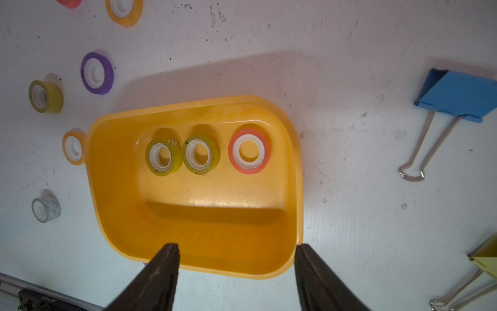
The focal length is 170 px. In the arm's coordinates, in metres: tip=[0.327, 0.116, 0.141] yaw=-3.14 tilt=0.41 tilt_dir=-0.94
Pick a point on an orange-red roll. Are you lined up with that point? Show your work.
Orange-red roll: pixel (249, 170)
Going straight down, the gripper lands at: (269, 184)
Gap right in the picture ≈ -0.024 m
Gap up in the picture ≈ 0.017 m
Picture right, in the arm's axes = (cos(yaw), sin(yaw)) = (cos(-3.14), sin(-3.14)) = (-1.000, -0.002)
Picture up, in the arm's axes = (-sin(yaw), cos(yaw)) = (0.002, -1.000)
Move = gap right · picture right + gap up · picture up = -0.024 · (-1.000, -0.002) + 0.017 · (0.002, -1.000) = (0.024, -0.017) m
New position = tip + move = (0.327, 0.116) + (0.024, -0.017) = (0.351, 0.099) m
Length of the move = √(0.024² + (-0.017)²) = 0.029 m
Lined up (within 0.02 m)? 0.029 ≥ 0.02, so no
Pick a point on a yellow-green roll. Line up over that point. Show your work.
Yellow-green roll: pixel (175, 161)
Going straight down, the gripper lands at: (269, 184)
Gap right in the picture ≈ -0.123 m
Gap up in the picture ≈ 0.023 m
Picture right, in the arm's axes = (cos(yaw), sin(yaw)) = (cos(-3.14), sin(-3.14)) = (-1.000, -0.002)
Picture up, in the arm's axes = (-sin(yaw), cos(yaw)) = (0.002, -1.000)
Move = gap right · picture right + gap up · picture up = -0.123 · (-1.000, -0.002) + 0.023 · (0.002, -1.000) = (0.123, -0.023) m
New position = tip + move = (0.327, 0.116) + (0.123, -0.023) = (0.450, 0.093) m
Length of the move = √(0.123² + (-0.023)²) = 0.125 m
Lined up before the move (within 0.02 m)? 0.125 ≥ 0.02, so no
